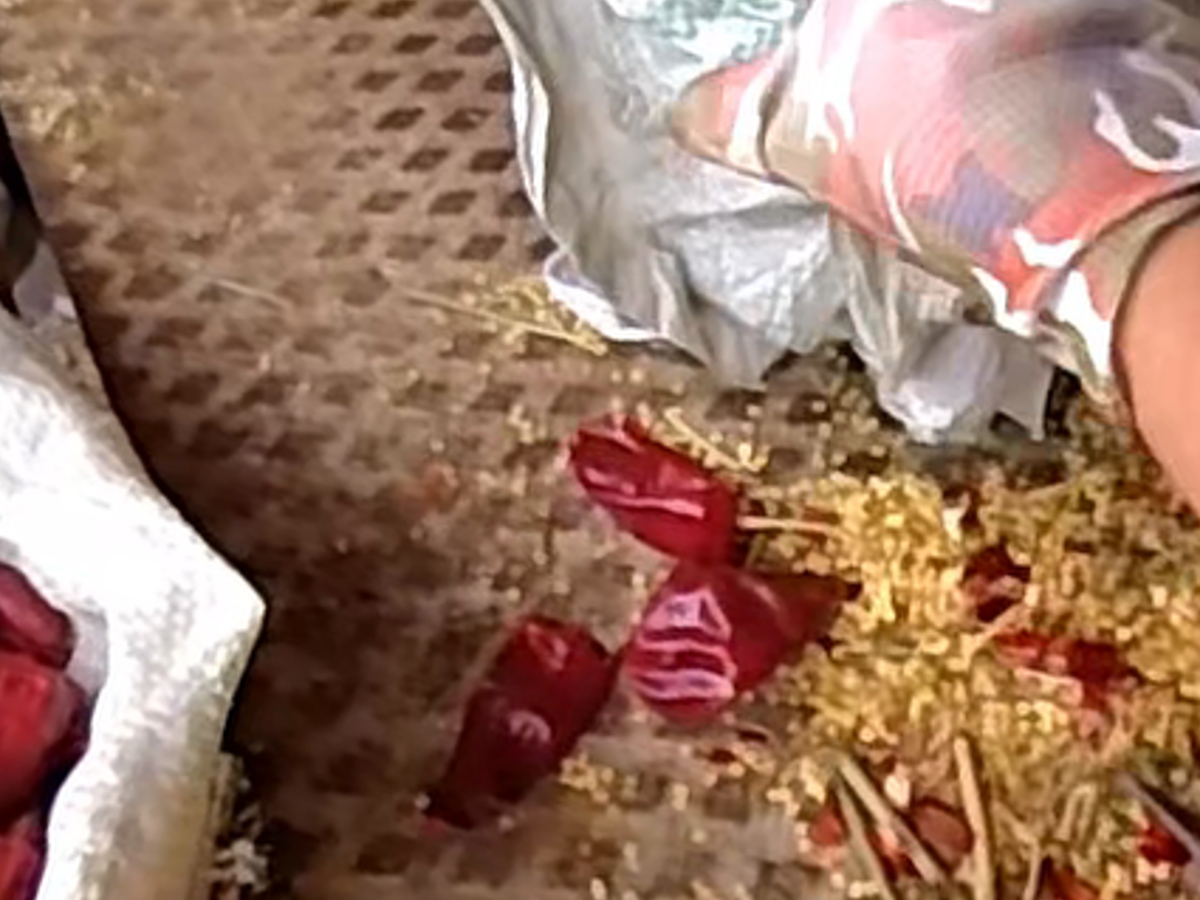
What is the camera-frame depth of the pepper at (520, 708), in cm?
47.8
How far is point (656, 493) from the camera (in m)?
0.520
